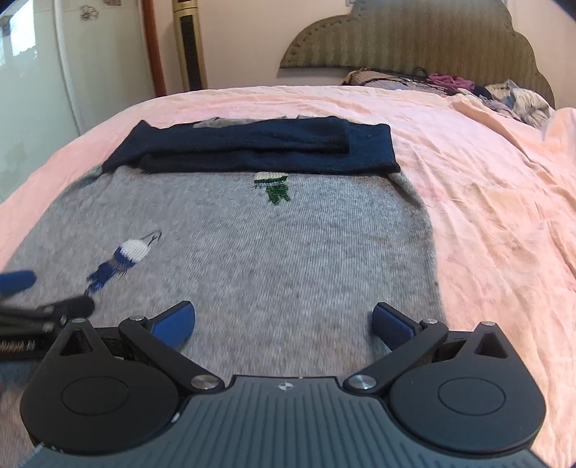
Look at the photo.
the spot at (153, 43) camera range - 112.1 centimetres.
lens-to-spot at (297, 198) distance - 23.8 centimetres.
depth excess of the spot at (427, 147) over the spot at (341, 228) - 11.8 centimetres.
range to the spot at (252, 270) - 17.9 centimetres.
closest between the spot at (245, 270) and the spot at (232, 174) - The spot at (245, 270).
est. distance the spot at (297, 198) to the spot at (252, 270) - 8.9 centimetres.
